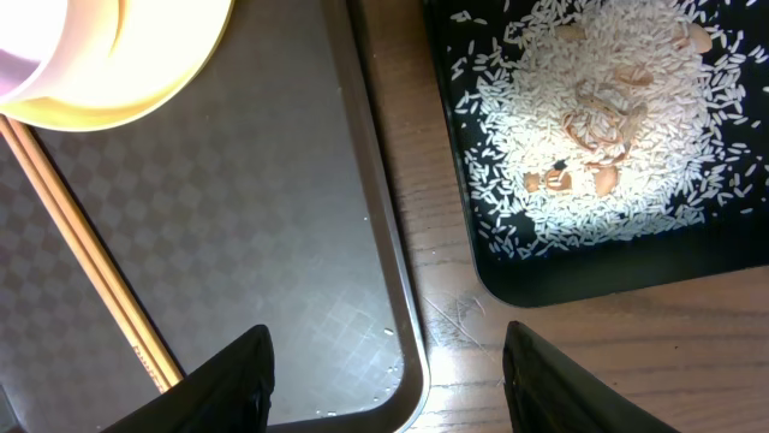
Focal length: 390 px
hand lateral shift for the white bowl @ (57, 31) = Left by 13.7 centimeters.
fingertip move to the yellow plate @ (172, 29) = Left by 11.2 centimeters, then up by 7.5 centimeters, then forward by 15.6 centimeters.
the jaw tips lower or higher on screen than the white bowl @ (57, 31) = Lower.
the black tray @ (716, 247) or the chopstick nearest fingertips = The black tray.
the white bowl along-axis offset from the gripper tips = 10.7 centimeters.
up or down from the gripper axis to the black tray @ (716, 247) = Down.
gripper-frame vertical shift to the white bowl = Up by 7.4 centimeters.
